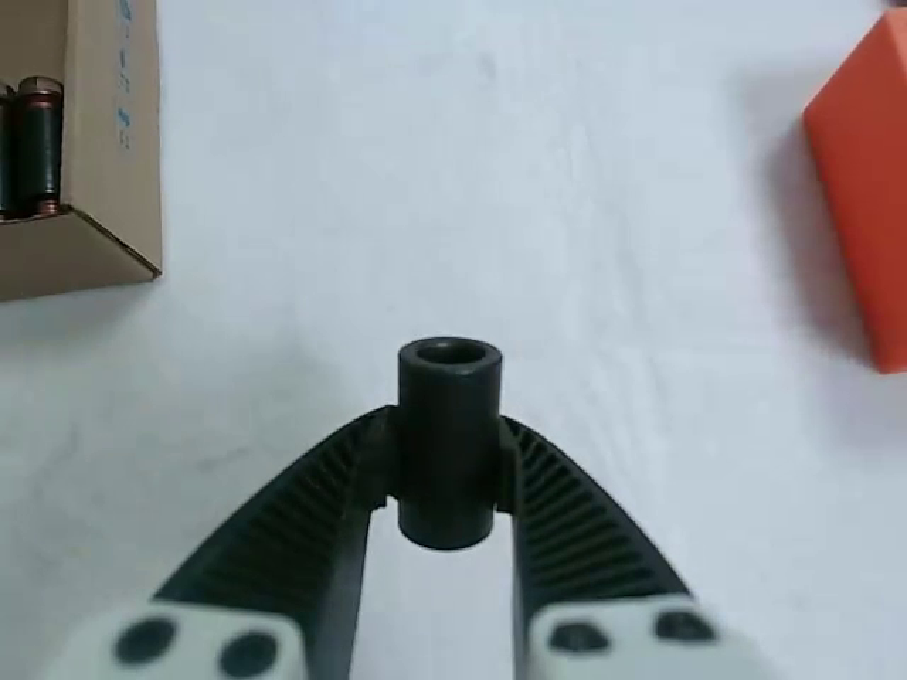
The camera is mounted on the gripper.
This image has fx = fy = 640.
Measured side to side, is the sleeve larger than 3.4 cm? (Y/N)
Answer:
N.
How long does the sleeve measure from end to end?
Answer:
4.4 cm.
